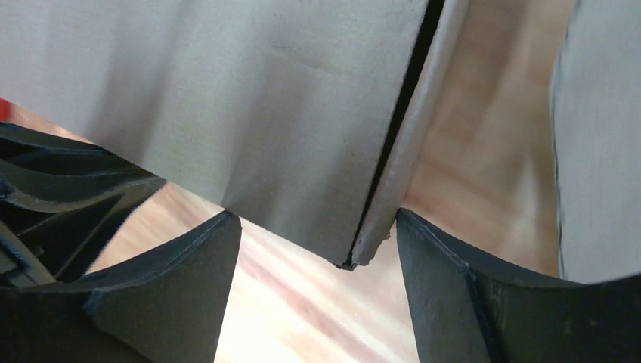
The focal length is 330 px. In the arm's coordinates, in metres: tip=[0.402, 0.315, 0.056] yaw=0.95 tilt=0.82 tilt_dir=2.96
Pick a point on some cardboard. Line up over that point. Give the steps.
Cardboard: pixel (236, 94)
Where the gripper would land: (304, 218)
Gap right in the image ≈ -0.022 m
Gap up in the image ≈ 0.055 m
Image right, in the arm's axes = (cos(yaw), sin(yaw)) = (cos(0.95), sin(0.95)) = (0.582, 0.813)
Image up, in the arm's axes = (-sin(yaw), cos(yaw)) = (-0.813, 0.582)
Move = gap right * image right + gap up * image up = -0.022 * (0.582, 0.813) + 0.055 * (-0.813, 0.582) = (-0.058, 0.014) m
New position = tip + move = (0.402, 0.315) + (-0.058, 0.014) = (0.344, 0.329) m
Length of the move = sqrt((-0.058)^2 + 0.014^2) = 0.060 m
Lined up to begin with (within 0.02 m)? 0.060 >= 0.02, so no
